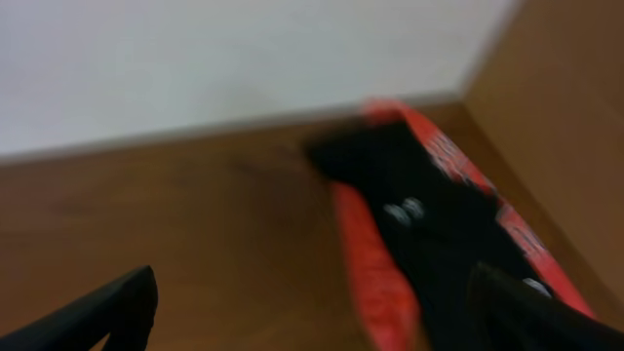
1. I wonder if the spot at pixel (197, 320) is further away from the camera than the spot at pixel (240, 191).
no
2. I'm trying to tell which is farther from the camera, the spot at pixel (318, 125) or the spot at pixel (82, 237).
spot at pixel (318, 125)
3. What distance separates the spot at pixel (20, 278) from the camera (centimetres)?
36.0
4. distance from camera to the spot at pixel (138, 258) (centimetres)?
38.7
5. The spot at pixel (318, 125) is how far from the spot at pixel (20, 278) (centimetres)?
44.2
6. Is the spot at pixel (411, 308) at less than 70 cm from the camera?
yes
